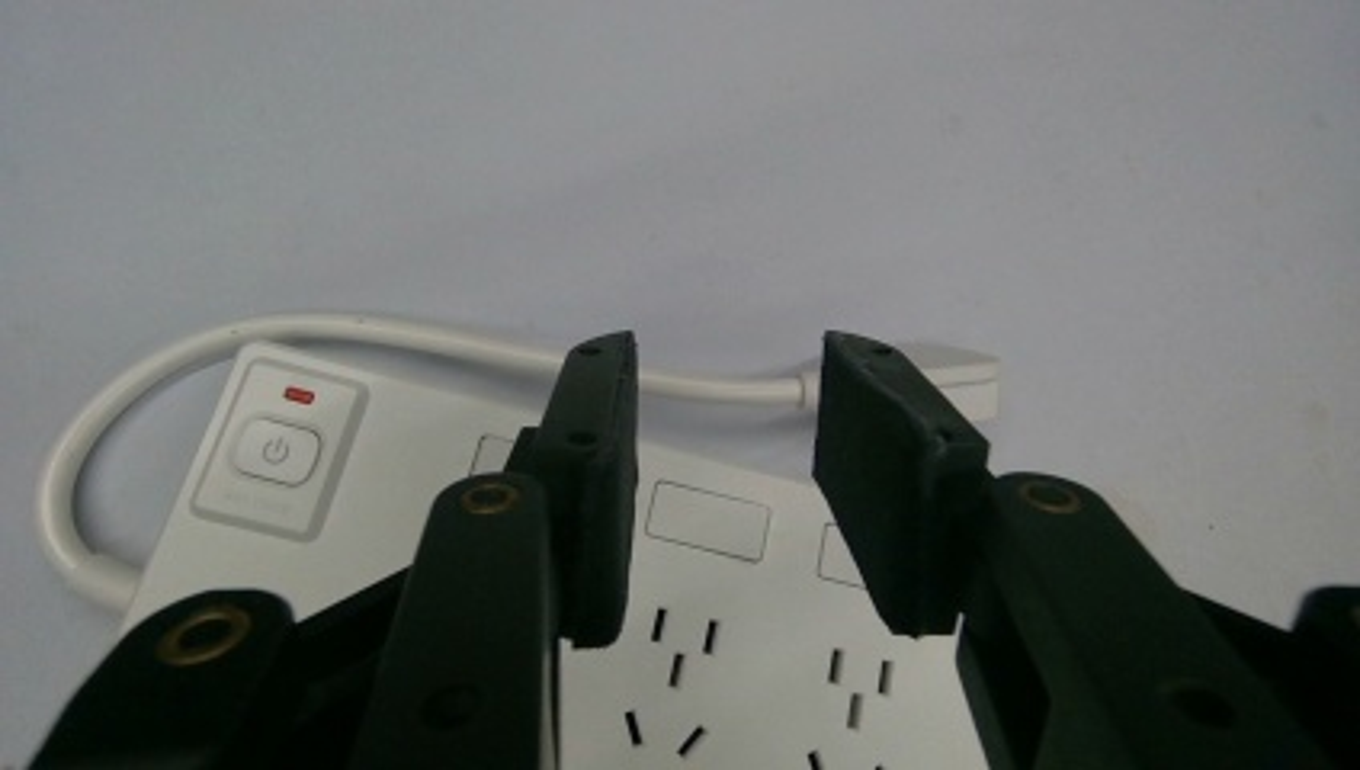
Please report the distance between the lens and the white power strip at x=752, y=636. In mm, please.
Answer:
The camera is 167 millimeters from the white power strip at x=752, y=636.
